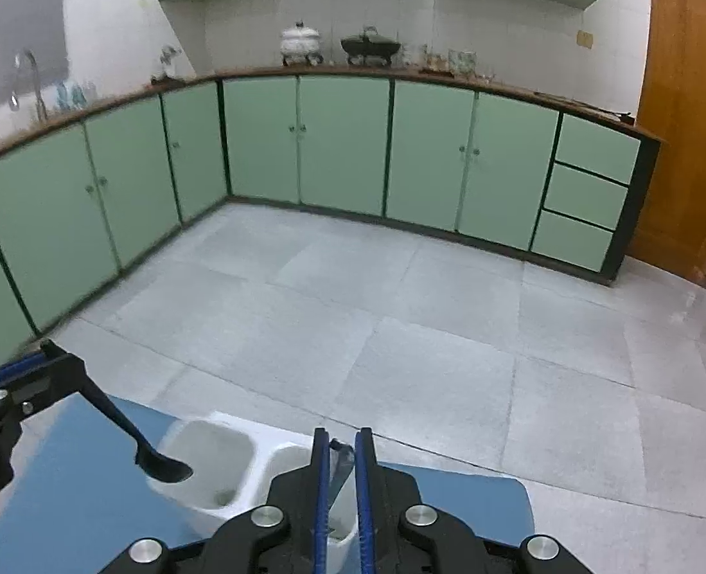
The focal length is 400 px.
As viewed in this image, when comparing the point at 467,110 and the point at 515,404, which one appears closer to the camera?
the point at 515,404

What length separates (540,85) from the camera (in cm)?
174.6

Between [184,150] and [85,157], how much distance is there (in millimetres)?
600

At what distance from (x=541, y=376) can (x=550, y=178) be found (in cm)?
88.6

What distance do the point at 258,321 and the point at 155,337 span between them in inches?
14.91

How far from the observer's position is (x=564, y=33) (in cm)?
153.4

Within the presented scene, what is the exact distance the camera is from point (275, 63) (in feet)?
7.22

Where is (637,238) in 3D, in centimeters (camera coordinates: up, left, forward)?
(35.2, -171.5, 192.5)

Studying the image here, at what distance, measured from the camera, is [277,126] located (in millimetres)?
1886

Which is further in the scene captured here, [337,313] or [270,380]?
[337,313]

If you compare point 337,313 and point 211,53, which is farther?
point 211,53

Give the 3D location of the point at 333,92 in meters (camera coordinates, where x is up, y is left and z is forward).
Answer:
(0.916, 0.083, 1.693)

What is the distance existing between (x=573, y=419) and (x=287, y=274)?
3.917 ft

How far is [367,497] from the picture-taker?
83 millimetres

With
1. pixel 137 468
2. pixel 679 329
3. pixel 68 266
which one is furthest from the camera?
pixel 679 329

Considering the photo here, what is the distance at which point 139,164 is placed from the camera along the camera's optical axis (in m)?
1.50

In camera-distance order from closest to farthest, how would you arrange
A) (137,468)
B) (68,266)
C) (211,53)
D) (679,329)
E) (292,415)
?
(137,468), (292,415), (68,266), (679,329), (211,53)

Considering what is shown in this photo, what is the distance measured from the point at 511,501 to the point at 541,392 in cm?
89.4

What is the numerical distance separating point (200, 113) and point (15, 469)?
1778 mm

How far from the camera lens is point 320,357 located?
1214 mm

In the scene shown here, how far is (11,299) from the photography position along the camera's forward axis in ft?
3.38

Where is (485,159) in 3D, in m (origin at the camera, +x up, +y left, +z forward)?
(0.573, -0.577, 1.607)

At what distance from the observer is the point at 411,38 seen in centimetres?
186.4
